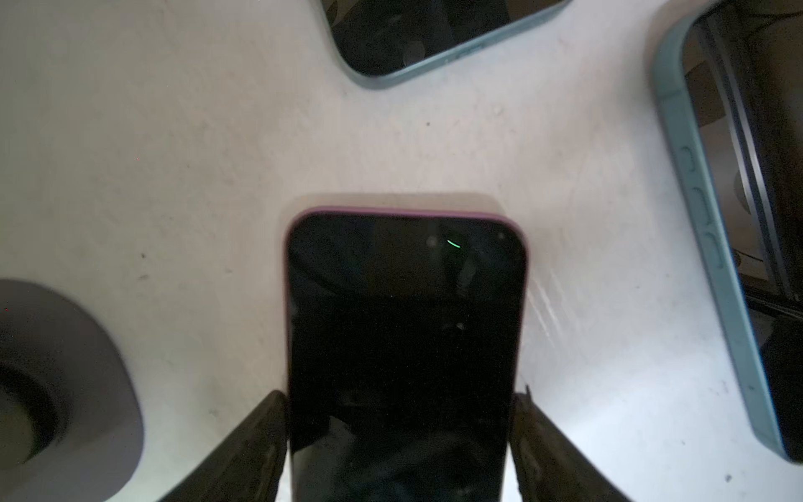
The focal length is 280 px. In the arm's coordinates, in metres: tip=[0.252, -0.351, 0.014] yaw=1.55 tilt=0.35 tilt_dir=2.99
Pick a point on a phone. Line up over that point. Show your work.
Phone: at (405, 288)
Where the gripper would land: (398, 411)
Offset right in the image ≈ 0.002 m
Offset up in the image ≈ 0.041 m
Image right, in the arm's axes = (cos(yaw), sin(yaw)) = (cos(1.55), sin(1.55)) = (0.021, 1.000)
Image up, in the arm's axes = (-sin(yaw), cos(yaw)) = (-1.000, 0.021)
Move = offset right × image right + offset up × image up = 0.002 × (0.021, 1.000) + 0.041 × (-1.000, 0.021) = (-0.041, 0.003) m
New position = tip + move = (0.252, -0.351) + (-0.041, 0.003) = (0.211, -0.348) m
Distance to move = √((-0.041)² + 0.003²) = 0.041 m
Lined up to begin with (within 0.02 m)? 0.041 ≥ 0.02, so no
